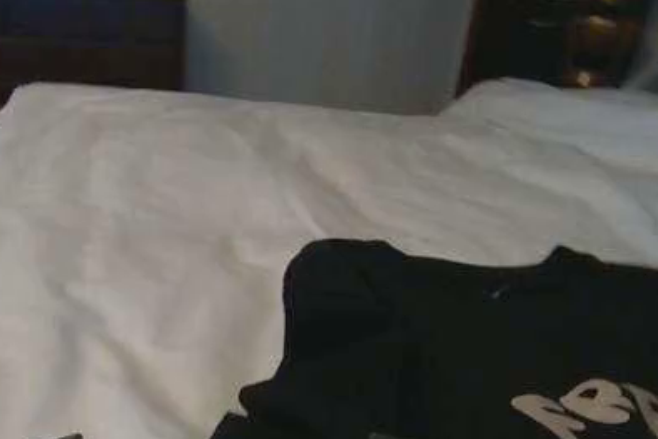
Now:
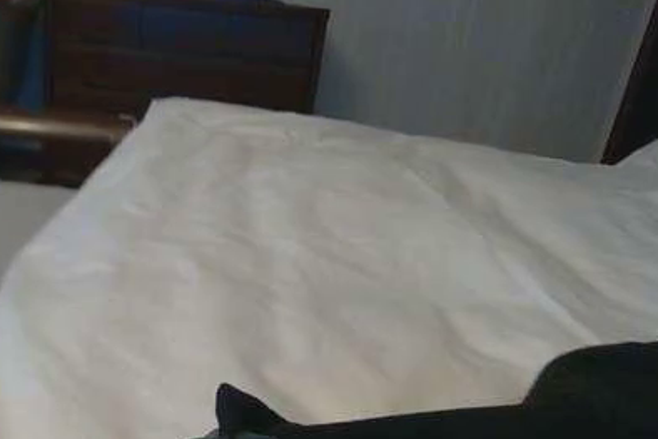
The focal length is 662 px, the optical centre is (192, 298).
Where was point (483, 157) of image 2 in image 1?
[310, 117]
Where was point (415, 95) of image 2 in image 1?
[279, 64]
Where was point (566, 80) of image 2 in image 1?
[413, 41]
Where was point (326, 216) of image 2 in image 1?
[155, 178]
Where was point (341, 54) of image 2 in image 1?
[206, 29]
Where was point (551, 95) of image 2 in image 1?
[402, 56]
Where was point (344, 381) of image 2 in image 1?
[136, 295]
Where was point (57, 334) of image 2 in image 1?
out of view
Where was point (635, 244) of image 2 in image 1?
[410, 179]
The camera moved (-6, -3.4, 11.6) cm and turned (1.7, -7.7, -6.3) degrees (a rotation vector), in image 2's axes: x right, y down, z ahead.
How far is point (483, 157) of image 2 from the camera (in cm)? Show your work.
Same point in image 1: (310, 117)
Lens distortion: small
With the camera's turn undone = (310, 117) rotated by (-1.7, 7.7, 6.3) degrees = (422, 151)
Disparity in x = 422 − 483 = -61 px
Pixels from centre = 422 − 192 = 230 px
Depth = (focal length × move right − pixels from centre × move ahead) ÷ disparity = (662 × (-6) − 230 × 11.6) ÷ (-61) = (-3972 − 2668) ÷ (-61) = -6640 ÷ (-61) = 108.9 cm
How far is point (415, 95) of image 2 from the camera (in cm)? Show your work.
Same point in image 1: (279, 64)
Lens distortion: small
With the camera's turn undone = (279, 64) rotated by (-1.7, 7.7, 6.3) degrees = (395, 95)
Disparity in x = 395 − 415 = -20 px
Pixels from centre = 395 − 192 = 203 px
Depth = (focal length × move right − pixels from centre × move ahead) ÷ disparity = (662 × (-6) − 203 × 11.6) ÷ (-20) = (-3972 − 2354.8) ÷ (-20) = -6326.8 ÷ (-20) = 316.3 cm
